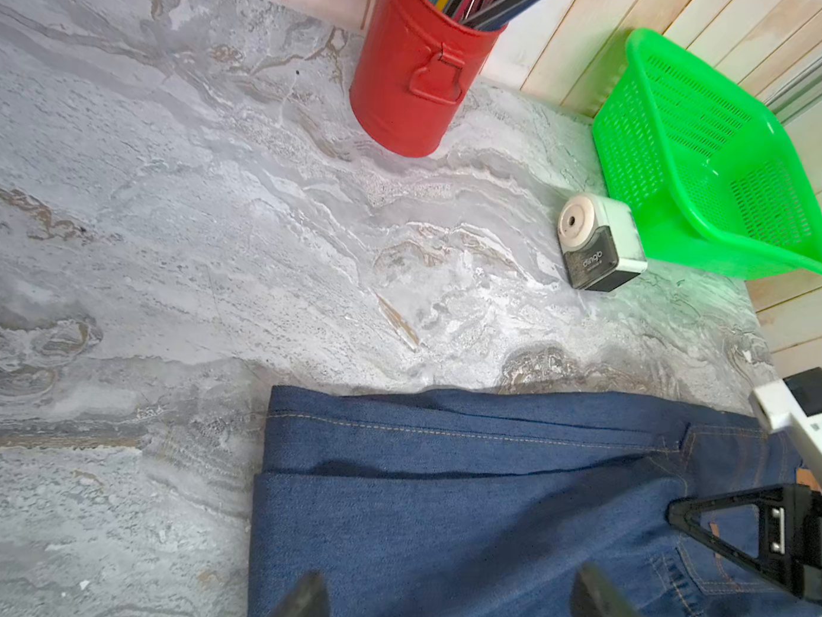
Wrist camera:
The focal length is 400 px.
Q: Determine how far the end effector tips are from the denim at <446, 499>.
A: About 17.7 cm.
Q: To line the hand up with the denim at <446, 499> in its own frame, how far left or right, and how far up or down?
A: Left: 0.3 cm, then down: 11.2 cm.
